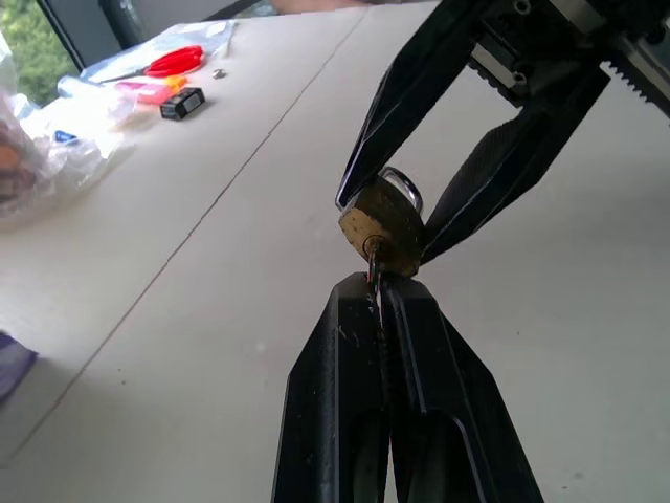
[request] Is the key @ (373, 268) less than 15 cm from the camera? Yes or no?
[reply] Yes.
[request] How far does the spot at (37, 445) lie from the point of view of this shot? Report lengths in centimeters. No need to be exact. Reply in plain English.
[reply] The camera sees the spot at (37, 445) at a depth of 18 cm.
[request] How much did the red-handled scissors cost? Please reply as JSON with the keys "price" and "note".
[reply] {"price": null, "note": "The photo can't show what the scissors cost."}
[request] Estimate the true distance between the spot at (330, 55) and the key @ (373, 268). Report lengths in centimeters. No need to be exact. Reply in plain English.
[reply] The segment joining the spot at (330, 55) and the key @ (373, 268) has a length of 44 cm.
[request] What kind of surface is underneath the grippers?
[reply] It is a plain, pale tabletop with a thin dark line running across it.
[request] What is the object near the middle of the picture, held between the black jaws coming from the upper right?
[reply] It is a worn, brass-coloured padlock.
